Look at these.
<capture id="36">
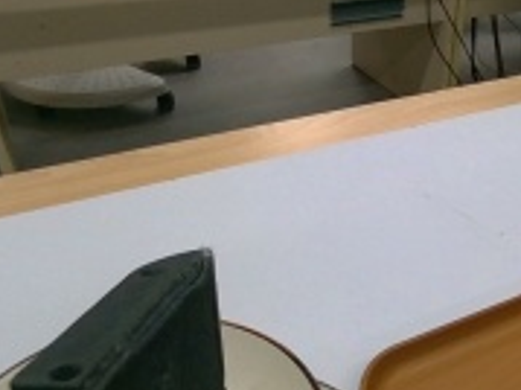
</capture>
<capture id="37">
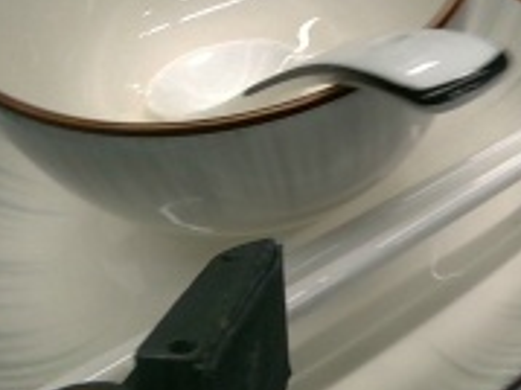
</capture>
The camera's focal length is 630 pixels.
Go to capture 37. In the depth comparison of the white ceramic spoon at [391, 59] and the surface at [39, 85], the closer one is the white ceramic spoon at [391, 59].
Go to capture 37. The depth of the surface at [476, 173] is 14.9 centimetres.
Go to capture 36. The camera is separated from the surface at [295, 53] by 224.1 centimetres.
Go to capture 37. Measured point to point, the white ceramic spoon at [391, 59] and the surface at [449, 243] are 8.5 centimetres apart.
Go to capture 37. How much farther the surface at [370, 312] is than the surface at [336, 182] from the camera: 2.9 centimetres.
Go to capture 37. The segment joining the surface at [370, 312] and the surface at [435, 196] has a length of 3.5 centimetres.
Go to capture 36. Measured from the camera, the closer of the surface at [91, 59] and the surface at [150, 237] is the surface at [150, 237].
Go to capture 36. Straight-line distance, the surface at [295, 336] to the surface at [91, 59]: 118.6 centimetres.
